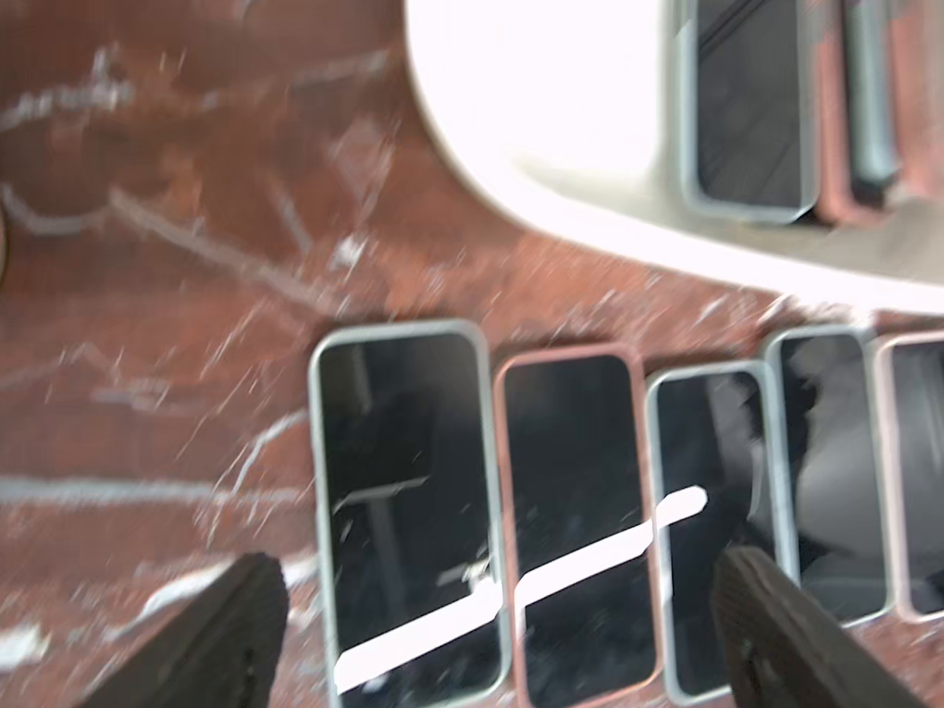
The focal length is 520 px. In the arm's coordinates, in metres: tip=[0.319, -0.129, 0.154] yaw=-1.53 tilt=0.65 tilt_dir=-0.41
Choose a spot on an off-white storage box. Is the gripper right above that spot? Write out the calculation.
Off-white storage box: pixel (564, 62)
Going straight down, the gripper lands at: (399, 445)
Gap right in the image ≈ 0.079 m
Gap up in the image ≈ 0.171 m
Image right, in the arm's axes = (cos(yaw), sin(yaw)) = (cos(-1.53), sin(-1.53)) = (0.041, -0.999)
Image up, in the arm's axes = (-sin(yaw), cos(yaw)) = (0.999, 0.041)
Move = gap right * image right + gap up * image up = 0.079 * (0.041, -0.999) + 0.171 * (0.999, 0.041) = (0.174, -0.072) m
Goal = tip + move = (0.319, -0.129) + (0.174, -0.072) = (0.493, -0.201) m
Length of the move = sqrt(0.174^2 + (-0.072)^2) = 0.188 m
Lined up (within 0.02 m)? 0.188 >= 0.02, so no
